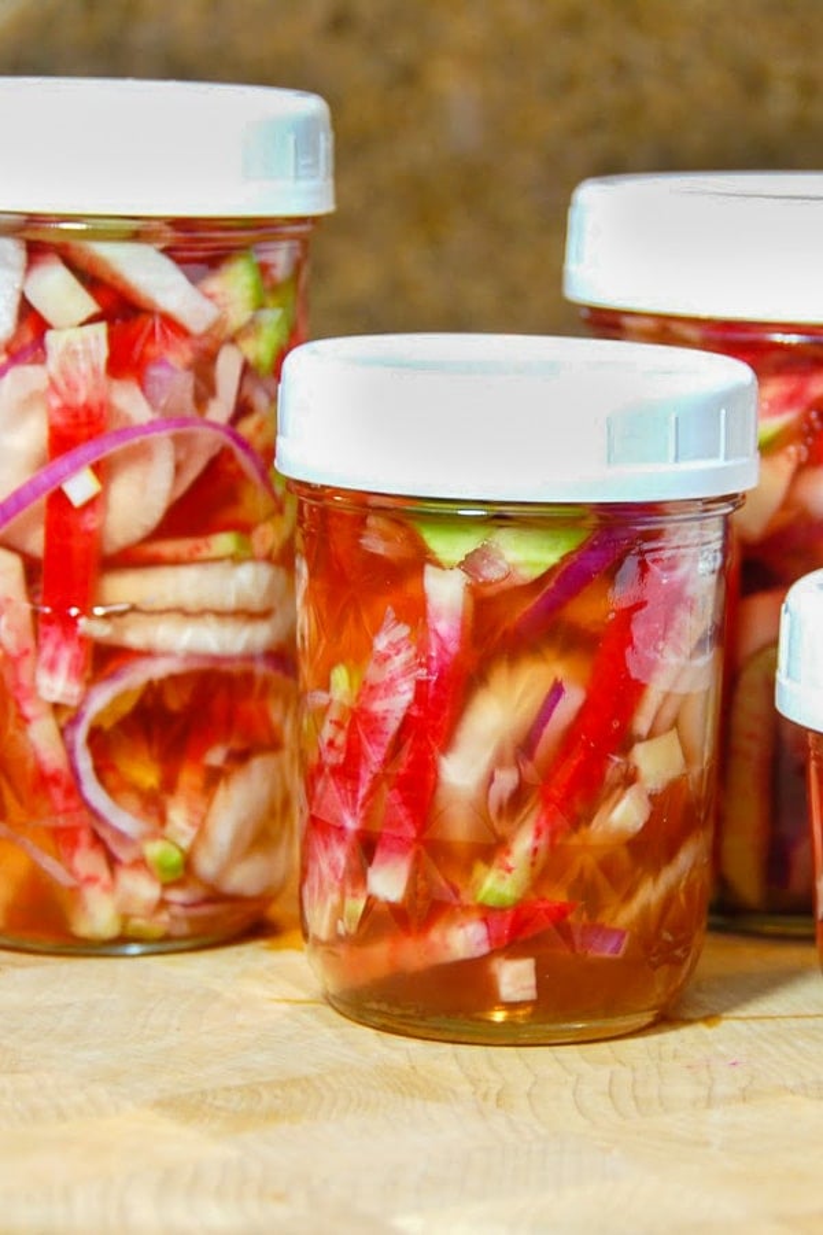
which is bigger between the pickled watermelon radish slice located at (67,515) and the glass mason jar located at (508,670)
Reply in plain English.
The glass mason jar is physically larger.
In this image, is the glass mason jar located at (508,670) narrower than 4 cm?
No
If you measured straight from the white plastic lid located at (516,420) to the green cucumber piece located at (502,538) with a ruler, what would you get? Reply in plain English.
~1.9 cm
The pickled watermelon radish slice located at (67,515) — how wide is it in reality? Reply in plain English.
1.0 cm wide.
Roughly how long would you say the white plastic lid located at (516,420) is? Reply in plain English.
Maybe 7.2 cm.
